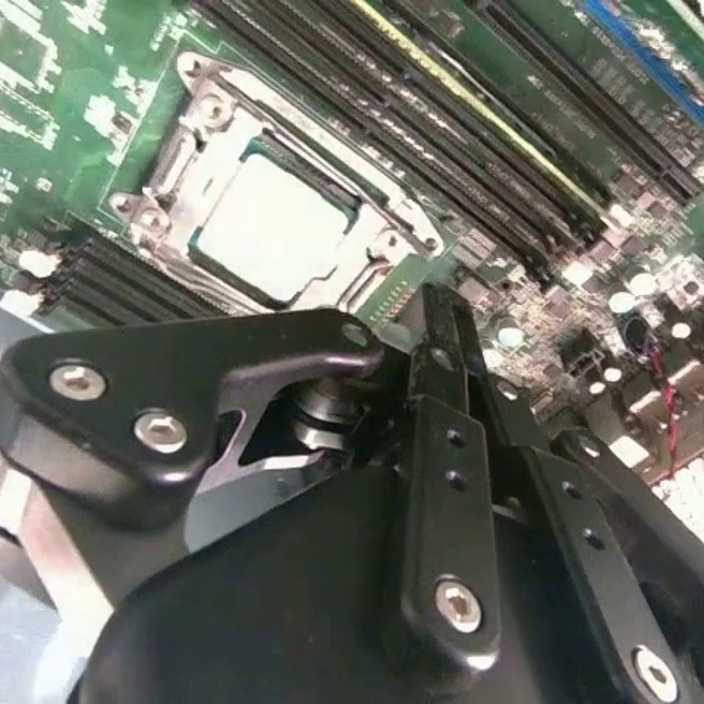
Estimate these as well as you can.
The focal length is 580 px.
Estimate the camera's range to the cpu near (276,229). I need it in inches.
8.0 in
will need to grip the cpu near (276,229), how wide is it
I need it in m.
0.044 m
